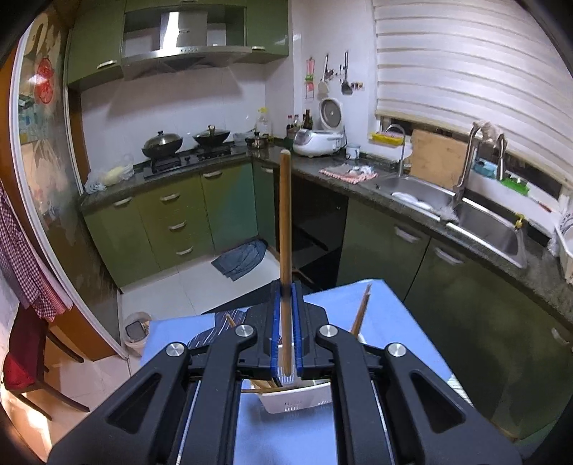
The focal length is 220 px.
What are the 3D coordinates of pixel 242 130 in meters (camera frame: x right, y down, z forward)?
(-0.412, -1.012, 1.947)

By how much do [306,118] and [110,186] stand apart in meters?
1.586

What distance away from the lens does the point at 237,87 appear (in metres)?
1.709

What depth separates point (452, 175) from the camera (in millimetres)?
826

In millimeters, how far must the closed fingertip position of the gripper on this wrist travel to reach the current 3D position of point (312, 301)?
400

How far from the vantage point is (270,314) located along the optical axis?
9.1 cm

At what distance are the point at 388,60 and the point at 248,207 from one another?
1.550 m

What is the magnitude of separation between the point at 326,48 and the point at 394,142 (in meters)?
0.938

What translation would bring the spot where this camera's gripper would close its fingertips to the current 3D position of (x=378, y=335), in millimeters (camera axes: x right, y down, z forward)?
(203, 183, 280)

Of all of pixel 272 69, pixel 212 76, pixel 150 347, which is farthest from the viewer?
pixel 272 69

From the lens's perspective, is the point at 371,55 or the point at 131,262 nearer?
the point at 371,55

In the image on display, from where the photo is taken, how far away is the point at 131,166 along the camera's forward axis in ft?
4.263

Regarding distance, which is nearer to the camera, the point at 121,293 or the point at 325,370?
the point at 325,370

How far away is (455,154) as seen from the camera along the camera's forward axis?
2.828ft

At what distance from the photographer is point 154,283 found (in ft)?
4.991

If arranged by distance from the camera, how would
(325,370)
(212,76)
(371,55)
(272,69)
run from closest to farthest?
(325,370), (371,55), (212,76), (272,69)

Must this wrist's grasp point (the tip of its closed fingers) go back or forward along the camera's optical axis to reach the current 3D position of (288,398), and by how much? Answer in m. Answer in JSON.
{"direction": "forward", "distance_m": 0.080}

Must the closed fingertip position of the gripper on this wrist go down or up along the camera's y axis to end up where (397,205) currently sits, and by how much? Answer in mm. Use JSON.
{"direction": "up", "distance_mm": 147}

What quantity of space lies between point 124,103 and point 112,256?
47.98 inches

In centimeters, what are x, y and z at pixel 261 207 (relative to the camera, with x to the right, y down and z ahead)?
(-18.2, -21.2, 170.4)

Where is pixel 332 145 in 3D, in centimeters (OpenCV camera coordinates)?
(32.3, -59.8, 137.1)

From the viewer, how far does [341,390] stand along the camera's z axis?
0.052 m

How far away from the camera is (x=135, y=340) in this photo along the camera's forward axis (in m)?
0.911

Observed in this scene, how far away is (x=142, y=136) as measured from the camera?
142.4cm

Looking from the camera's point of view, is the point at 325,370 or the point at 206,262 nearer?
the point at 325,370

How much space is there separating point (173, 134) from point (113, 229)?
798 mm

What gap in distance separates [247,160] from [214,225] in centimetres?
55.7
